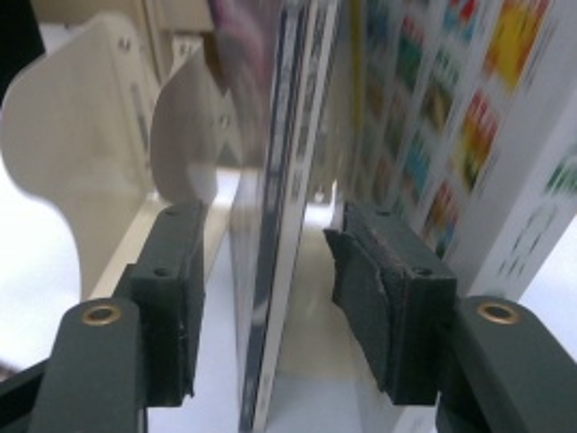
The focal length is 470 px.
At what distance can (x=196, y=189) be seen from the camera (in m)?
0.354

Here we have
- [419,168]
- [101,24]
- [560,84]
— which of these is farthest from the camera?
[101,24]

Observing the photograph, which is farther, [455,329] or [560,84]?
[560,84]

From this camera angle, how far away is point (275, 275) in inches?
7.08

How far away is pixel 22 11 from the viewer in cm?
122.5

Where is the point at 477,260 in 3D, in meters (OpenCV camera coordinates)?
(0.057, 0.013, 0.151)

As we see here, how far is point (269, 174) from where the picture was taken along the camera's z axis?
147 mm

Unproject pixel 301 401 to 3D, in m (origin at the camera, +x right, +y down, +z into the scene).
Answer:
(0.007, 0.114, 0.291)

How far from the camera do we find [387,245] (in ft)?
0.276

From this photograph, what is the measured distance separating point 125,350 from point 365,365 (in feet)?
0.804

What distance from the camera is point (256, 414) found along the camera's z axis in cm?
26.0

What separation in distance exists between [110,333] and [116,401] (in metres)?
0.013

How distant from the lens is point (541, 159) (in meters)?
0.121

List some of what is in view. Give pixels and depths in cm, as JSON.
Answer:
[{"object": "dark-covered book", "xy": [275, 228], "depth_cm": 16.2}]

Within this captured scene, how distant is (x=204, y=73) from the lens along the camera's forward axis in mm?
326

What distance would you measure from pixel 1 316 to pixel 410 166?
12.18 inches

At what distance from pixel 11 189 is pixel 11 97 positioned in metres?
0.240

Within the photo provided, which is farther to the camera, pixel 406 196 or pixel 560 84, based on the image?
pixel 406 196
